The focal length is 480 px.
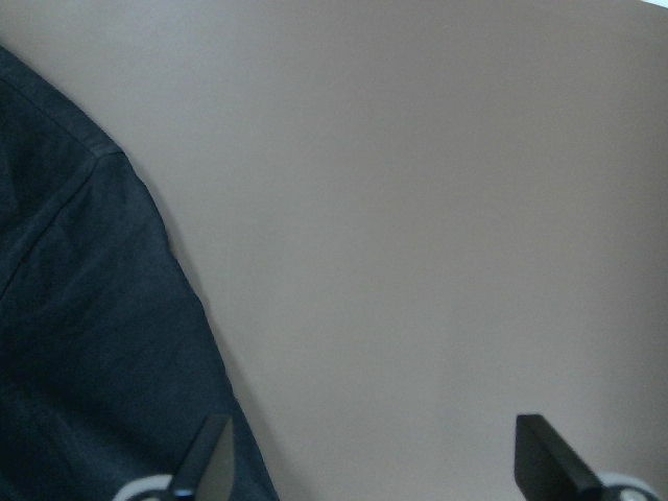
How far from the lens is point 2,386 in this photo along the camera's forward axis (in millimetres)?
251

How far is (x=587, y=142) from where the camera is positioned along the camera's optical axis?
1.072 ft

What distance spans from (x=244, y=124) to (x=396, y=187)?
10.8cm

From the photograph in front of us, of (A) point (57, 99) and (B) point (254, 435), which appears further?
(A) point (57, 99)

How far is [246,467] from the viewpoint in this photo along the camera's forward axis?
245 mm

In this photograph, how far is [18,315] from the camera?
0.872ft

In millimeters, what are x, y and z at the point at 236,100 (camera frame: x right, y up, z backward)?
(-66, 99, -323)

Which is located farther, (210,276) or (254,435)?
(210,276)

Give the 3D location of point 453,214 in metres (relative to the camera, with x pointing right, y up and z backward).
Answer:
(0.075, 0.022, -0.305)

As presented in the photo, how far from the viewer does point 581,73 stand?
34.2 cm

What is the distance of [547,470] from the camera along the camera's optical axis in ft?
0.379

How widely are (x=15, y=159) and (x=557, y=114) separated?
1.151 ft

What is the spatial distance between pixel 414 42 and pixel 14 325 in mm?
309

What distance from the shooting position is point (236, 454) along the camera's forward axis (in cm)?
24.7

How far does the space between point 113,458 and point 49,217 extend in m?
0.141

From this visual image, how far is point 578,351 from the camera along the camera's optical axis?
0.912ft

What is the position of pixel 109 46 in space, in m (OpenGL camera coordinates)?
(-0.155, 0.139, -0.330)

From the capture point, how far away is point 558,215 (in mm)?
308

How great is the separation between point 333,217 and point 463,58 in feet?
0.496

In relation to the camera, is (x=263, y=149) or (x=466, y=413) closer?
(x=466, y=413)

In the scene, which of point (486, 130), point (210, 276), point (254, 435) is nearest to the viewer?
point (254, 435)

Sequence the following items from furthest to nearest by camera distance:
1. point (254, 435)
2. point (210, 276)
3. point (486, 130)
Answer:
point (486, 130)
point (210, 276)
point (254, 435)

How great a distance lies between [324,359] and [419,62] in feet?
0.702
